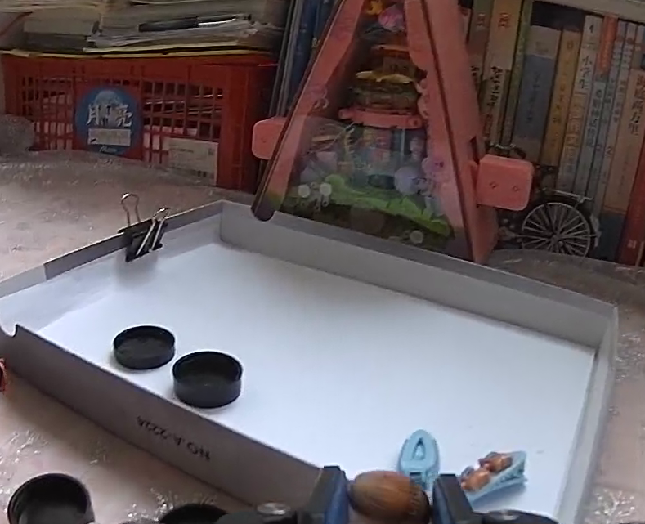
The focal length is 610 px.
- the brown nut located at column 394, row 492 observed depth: 12.9cm
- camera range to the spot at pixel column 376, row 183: 45.3cm
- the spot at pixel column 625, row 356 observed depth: 36.2cm
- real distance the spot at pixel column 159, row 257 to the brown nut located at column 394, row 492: 32.3cm
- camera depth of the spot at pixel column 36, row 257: 42.3cm
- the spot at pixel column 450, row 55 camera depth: 41.6cm
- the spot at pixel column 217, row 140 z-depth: 58.7cm
